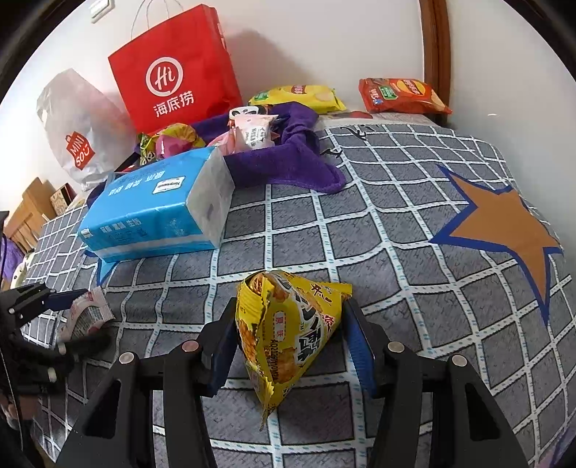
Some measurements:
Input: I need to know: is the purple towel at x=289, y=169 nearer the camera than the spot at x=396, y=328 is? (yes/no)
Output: No.
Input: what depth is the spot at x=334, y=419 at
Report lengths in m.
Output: 0.079 m.
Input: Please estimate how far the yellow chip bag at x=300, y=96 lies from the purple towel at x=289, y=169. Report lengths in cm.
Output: 25.3 cm.
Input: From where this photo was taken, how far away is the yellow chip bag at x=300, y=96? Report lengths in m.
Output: 0.366 m.
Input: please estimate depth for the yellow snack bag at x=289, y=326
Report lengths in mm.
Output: 79 mm.
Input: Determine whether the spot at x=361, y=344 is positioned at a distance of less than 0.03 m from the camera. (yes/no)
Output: No.
